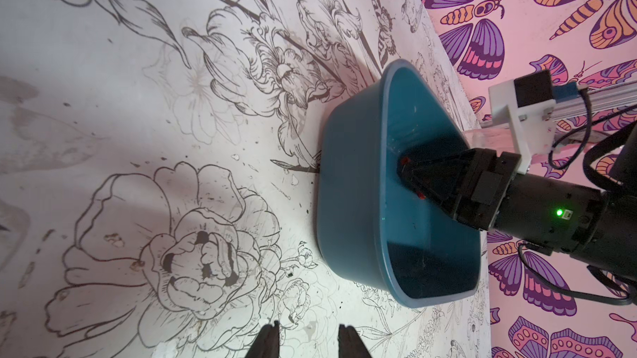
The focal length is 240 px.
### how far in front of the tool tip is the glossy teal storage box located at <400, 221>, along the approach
roughly 18.2cm

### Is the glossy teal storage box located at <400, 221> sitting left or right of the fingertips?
right

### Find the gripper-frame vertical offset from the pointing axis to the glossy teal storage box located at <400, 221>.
down: 5.8cm

